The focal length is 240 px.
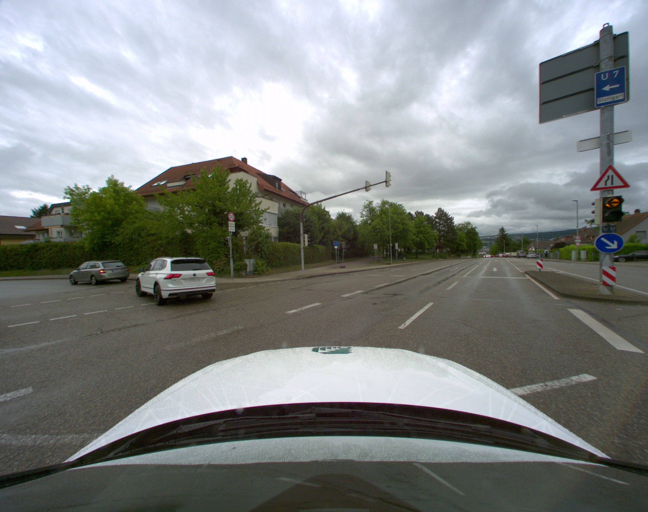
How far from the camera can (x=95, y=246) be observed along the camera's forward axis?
23649mm

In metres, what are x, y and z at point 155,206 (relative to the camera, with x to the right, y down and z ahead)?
(-21.33, -5.89, 29.89)

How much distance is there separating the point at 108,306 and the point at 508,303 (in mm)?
12645

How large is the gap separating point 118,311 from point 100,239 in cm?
2120

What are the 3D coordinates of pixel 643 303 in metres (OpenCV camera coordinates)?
(8.48, 1.29, 6.53)

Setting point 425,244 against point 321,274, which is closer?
point 321,274

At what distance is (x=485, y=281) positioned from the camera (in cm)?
1215

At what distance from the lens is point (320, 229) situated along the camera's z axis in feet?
118

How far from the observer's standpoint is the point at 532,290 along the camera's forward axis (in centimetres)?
900

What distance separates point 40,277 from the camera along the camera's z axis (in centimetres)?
2181

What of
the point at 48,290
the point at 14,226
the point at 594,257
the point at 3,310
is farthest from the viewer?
the point at 14,226

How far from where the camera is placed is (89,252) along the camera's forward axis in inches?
941

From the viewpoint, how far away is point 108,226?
896 inches

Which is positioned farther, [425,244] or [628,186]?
[425,244]

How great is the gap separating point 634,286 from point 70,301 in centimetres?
2200

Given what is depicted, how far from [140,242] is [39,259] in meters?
14.6

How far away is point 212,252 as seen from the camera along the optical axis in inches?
690

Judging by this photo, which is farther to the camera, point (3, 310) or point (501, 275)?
point (501, 275)

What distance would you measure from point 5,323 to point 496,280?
58.2 ft

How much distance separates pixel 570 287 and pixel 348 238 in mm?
36386

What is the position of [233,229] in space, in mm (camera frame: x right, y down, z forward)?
(-6393, -1639, 16293)

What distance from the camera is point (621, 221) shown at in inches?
1612

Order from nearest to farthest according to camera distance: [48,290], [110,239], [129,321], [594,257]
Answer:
[129,321]
[48,290]
[110,239]
[594,257]
